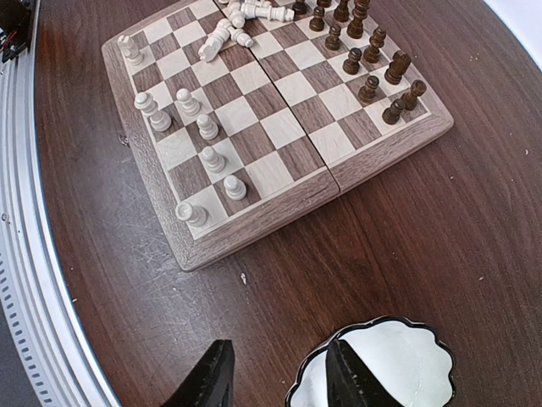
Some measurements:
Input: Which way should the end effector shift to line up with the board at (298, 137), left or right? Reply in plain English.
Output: From the hand's current position, the board at (298, 137) is to the right.
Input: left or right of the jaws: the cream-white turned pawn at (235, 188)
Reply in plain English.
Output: To grasp the cream-white turned pawn at (235, 188), the jaws have to slide left.
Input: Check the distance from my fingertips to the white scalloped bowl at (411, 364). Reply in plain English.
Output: The separation between the fingertips and the white scalloped bowl at (411, 364) measures 6.6 inches.
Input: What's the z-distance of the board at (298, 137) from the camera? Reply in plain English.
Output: Measured from the camera, the board at (298, 137) is 9.2 inches away.
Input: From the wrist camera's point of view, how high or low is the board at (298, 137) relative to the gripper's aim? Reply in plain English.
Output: In the wrist view, the vertical jog that puts the tool tip in line with the board at (298, 137) is 1.6 inches up.
